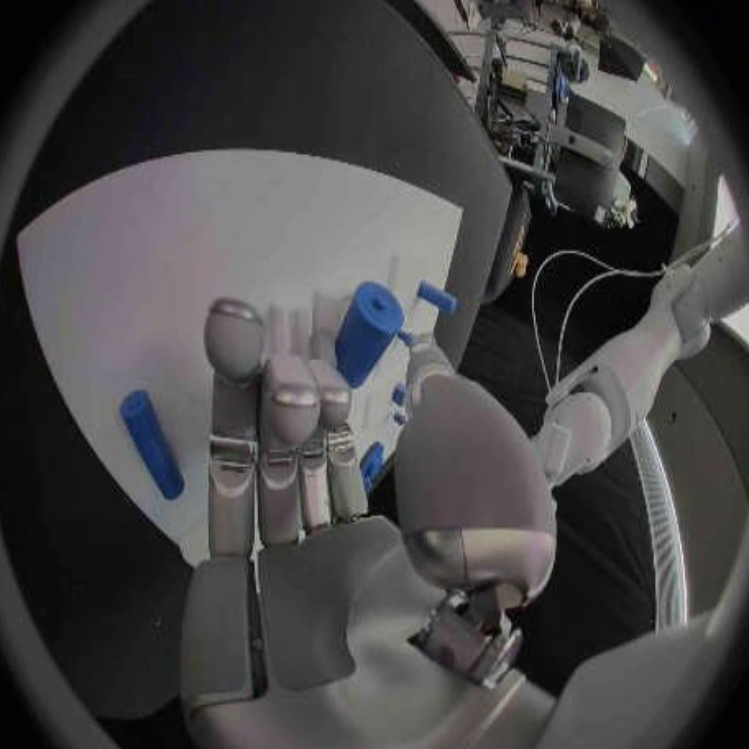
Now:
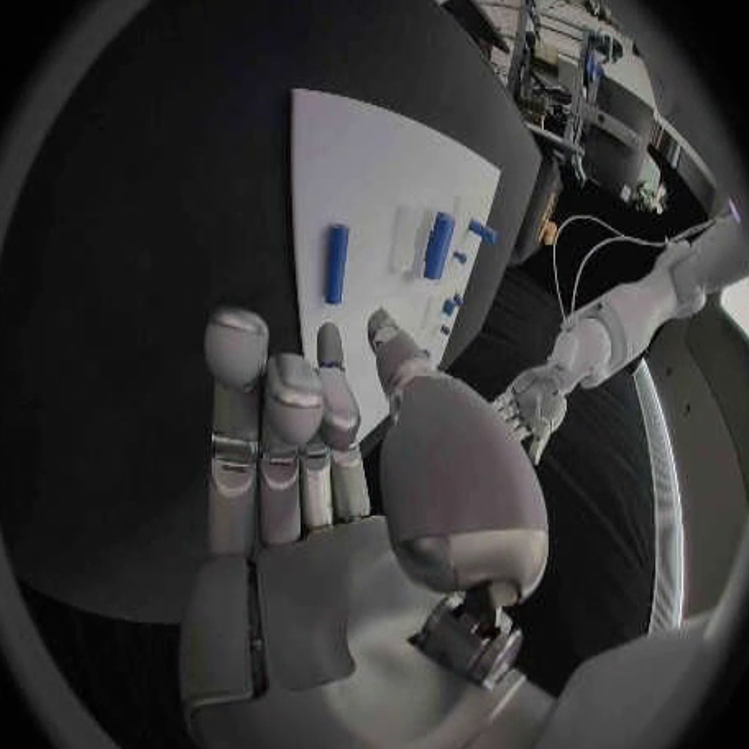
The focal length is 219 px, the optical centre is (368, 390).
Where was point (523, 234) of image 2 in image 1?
[495, 271]
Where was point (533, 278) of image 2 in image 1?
[508, 311]
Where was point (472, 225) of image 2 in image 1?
[423, 292]
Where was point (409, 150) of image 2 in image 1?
[270, 210]
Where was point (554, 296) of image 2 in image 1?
[529, 327]
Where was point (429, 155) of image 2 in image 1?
[321, 206]
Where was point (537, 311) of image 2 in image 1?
[513, 345]
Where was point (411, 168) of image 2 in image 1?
[280, 240]
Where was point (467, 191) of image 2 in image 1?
[409, 247]
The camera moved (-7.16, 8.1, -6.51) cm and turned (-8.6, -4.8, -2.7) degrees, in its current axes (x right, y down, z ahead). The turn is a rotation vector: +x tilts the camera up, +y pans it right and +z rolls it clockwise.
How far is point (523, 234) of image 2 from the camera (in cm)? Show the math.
Same point in image 1: (495, 271)
Lens distortion: too large to triangulate
Depth ≈ 107.2 cm
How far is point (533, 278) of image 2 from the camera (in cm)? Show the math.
Same point in image 1: (508, 311)
Lens distortion: too large to triangulate
Depth ≈ 242.2 cm
